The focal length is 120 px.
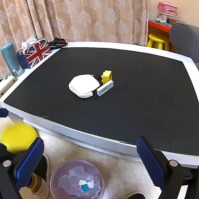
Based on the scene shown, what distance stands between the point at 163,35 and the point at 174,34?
1.025 meters

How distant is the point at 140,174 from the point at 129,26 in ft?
4.690

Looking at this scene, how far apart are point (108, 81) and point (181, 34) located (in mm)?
586

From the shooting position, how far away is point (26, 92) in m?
0.366

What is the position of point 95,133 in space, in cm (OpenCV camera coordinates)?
(-0.7, 7.2, 24.7)

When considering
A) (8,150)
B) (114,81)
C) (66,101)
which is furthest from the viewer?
(114,81)

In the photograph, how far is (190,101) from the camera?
290mm

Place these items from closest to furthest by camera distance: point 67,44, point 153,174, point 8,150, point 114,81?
point 153,174
point 8,150
point 114,81
point 67,44

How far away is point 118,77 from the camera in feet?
1.251

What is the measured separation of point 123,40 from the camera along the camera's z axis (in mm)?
1343

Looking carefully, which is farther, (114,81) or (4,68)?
(4,68)

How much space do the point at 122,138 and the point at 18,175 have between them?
0.209 m

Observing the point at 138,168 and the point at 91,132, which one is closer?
the point at 91,132

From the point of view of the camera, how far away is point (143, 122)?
25.8cm

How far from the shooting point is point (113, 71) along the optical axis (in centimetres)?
40.7

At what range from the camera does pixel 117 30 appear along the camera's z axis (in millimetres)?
1229

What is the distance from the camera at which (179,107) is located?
280 millimetres

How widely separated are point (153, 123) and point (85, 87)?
0.650ft

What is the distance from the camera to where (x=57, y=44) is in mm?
618

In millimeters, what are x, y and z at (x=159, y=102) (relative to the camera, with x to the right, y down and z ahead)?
(159, 8, 295)

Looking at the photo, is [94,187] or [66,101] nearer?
[66,101]

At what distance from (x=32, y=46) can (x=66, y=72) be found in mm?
240

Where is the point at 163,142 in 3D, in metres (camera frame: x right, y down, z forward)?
(0.137, 0.087, 0.218)
